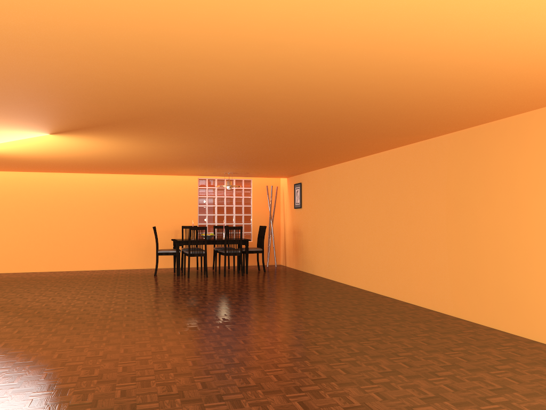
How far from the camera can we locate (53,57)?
236cm

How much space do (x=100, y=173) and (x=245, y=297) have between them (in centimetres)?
406

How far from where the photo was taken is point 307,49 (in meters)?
2.26

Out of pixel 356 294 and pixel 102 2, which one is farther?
pixel 356 294

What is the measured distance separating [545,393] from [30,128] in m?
4.31

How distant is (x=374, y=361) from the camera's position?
119 inches

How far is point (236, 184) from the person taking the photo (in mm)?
9369

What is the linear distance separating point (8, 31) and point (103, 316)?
3.04m

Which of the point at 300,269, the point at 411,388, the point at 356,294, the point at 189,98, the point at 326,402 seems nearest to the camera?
the point at 326,402

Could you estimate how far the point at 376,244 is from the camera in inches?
229

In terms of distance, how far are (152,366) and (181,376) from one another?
283mm

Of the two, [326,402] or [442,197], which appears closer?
[326,402]

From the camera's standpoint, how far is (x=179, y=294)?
5.75 meters

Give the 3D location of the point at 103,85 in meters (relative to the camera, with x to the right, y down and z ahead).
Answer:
(-1.02, -0.72, 2.86)

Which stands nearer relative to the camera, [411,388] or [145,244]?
[411,388]

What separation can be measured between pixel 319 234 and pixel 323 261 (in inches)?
18.2

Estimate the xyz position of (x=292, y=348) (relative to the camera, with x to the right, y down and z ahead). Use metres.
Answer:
(0.14, 1.00, 3.31)

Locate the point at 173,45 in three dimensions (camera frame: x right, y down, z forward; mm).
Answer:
(-466, -744, 2203)

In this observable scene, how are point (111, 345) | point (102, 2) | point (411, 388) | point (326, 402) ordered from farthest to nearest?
point (111, 345), point (411, 388), point (326, 402), point (102, 2)

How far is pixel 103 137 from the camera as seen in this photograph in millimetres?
4644

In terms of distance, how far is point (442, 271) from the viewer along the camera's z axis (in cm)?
456

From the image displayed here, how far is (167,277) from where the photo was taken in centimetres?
748

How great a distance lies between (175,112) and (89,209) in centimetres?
568
